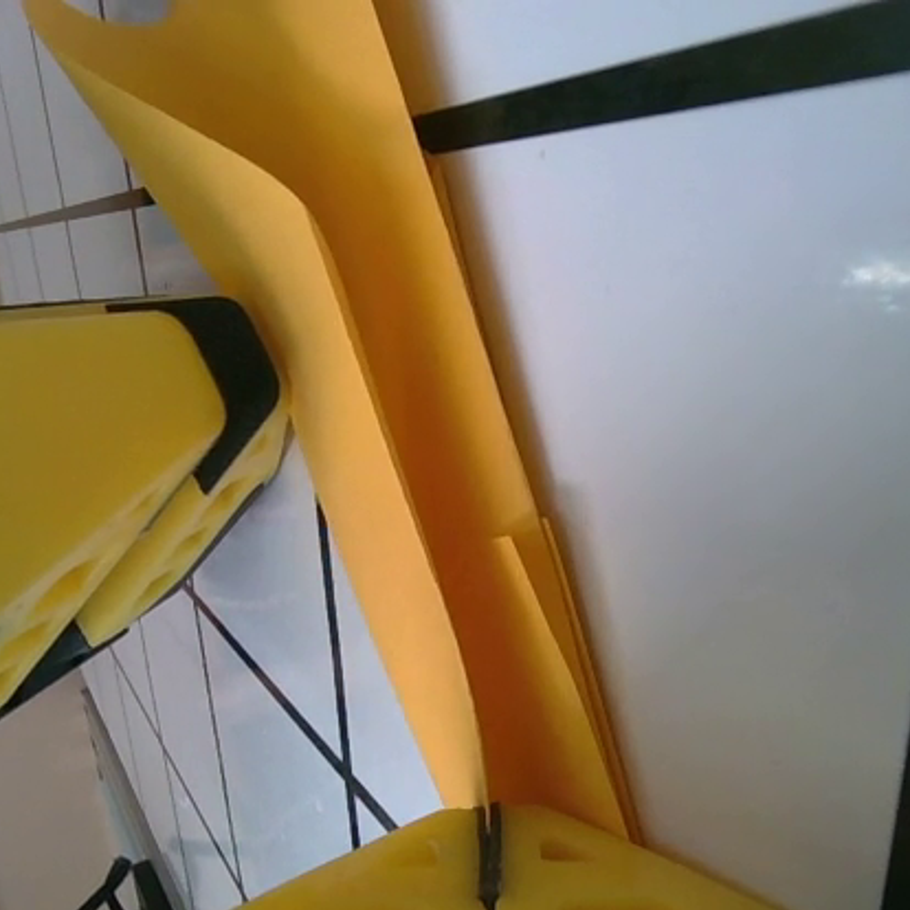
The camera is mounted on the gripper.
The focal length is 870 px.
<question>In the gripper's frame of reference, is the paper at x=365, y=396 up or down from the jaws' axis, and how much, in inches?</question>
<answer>1.8 in up</answer>
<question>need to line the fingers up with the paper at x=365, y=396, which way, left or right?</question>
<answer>Left</answer>
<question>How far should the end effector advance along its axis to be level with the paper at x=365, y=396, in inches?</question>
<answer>0.8 in</answer>
